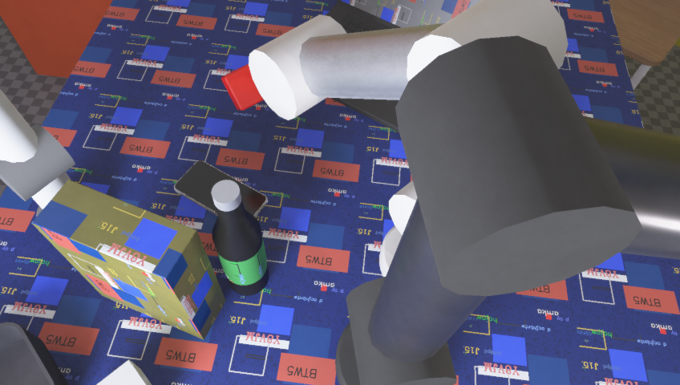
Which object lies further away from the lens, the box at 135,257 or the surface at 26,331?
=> the surface at 26,331
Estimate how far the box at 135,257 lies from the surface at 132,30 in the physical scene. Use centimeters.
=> 66.1 centimeters
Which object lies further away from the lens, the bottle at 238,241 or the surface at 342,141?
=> the surface at 342,141
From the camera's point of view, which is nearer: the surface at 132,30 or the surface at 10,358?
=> the surface at 10,358
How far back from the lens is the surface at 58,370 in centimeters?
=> 64.8 centimeters
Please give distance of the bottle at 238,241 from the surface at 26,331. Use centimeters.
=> 30.0 centimeters
